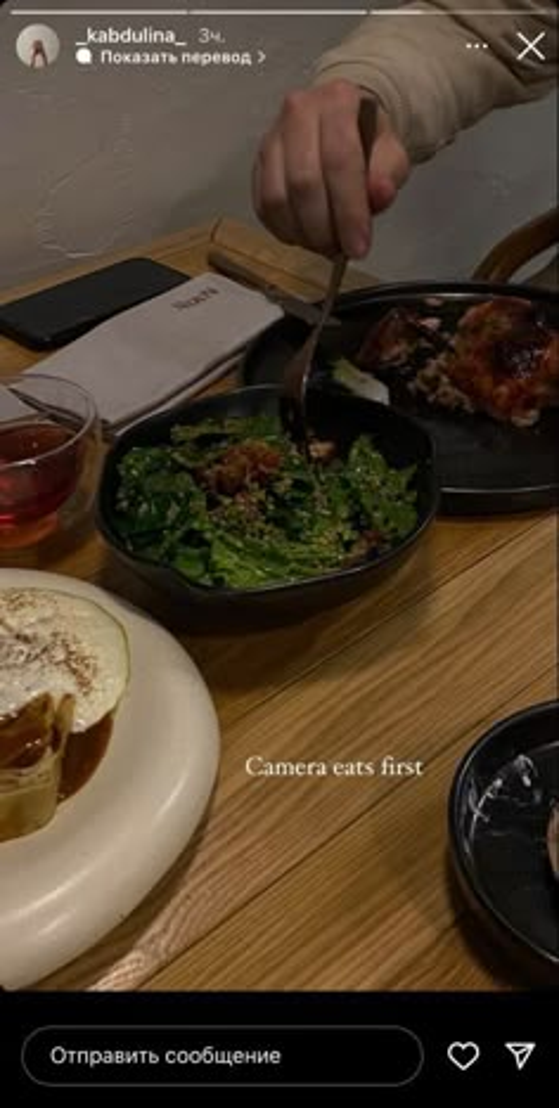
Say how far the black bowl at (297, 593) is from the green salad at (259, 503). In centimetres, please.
My estimate is 8.6 centimetres.

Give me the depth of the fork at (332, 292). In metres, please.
The camera is 1.092 metres from the fork at (332, 292).

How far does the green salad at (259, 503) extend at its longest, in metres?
around 0.167 metres

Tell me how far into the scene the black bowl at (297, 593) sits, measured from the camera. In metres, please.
Depth: 0.994 metres.

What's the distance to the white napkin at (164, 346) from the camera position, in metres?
About 1.067 metres.

